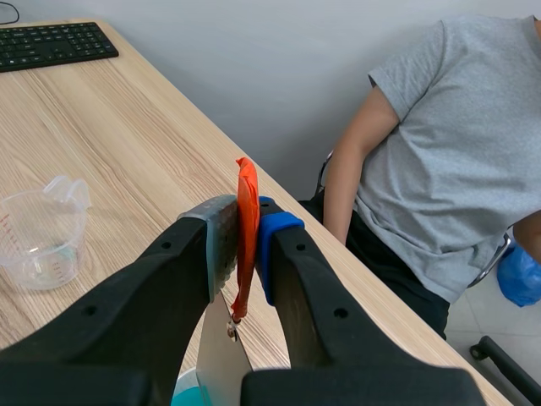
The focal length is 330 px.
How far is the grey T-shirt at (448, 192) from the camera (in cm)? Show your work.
Real size: about 60.6 cm
Edge pixels: (448, 20), (448, 300)
Apparent size = 300 - 20 = 280 px
Distance from the camera = focal length * real size / apparent size = 330 * 60.6 / 280 = 71.4 cm
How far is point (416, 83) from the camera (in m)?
0.71
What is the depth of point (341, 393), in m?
0.04
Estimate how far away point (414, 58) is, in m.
0.71
